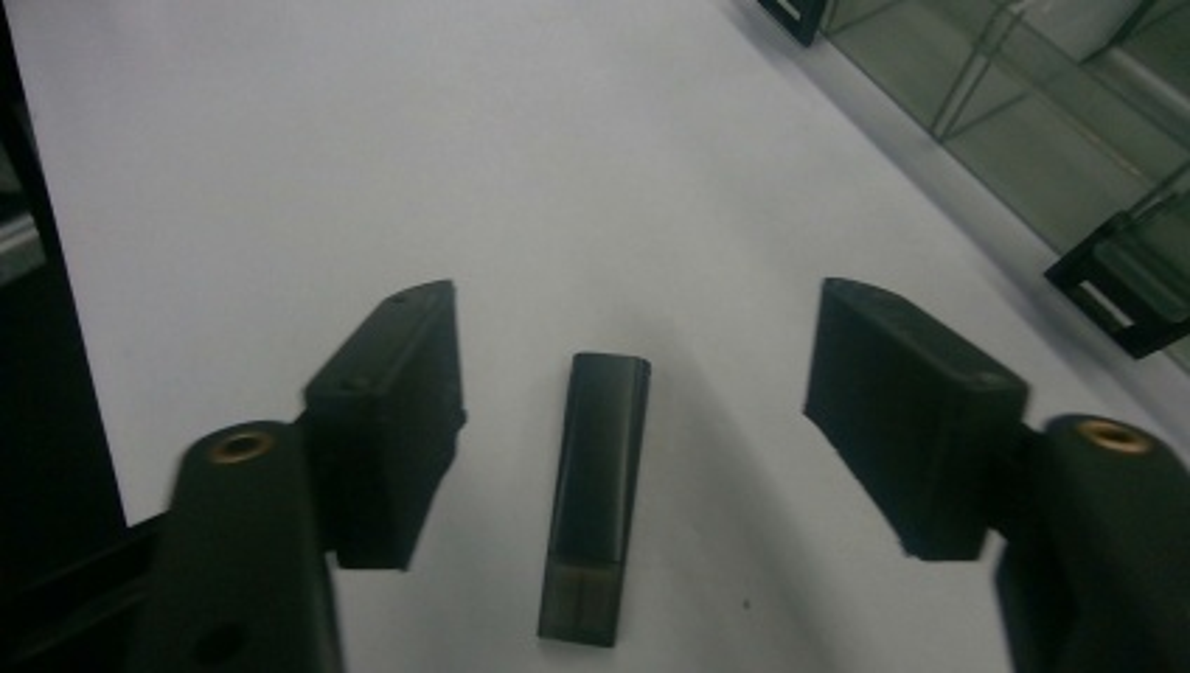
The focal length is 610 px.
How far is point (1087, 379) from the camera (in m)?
0.14
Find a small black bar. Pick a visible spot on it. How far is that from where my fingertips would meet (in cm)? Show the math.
Where the fingertips would meet: pixel (642, 371), depth ~ 11.2 cm
Small black bar: pixel (596, 494), depth ~ 12.8 cm
Forward = object depth - fingertip depth = 12.8 - 11.2 = 1.6 cm
Right of the fingertips ~ -0.8 cm
Down from the fingertips ~ 2.7 cm
Total distance = sqrt(forward**2 + right**2 + down**2) = sqrt(1.6**2 + (-0.8)**2 + 2.7**2) = 3.2 cm
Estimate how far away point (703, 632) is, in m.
0.12
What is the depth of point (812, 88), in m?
0.18
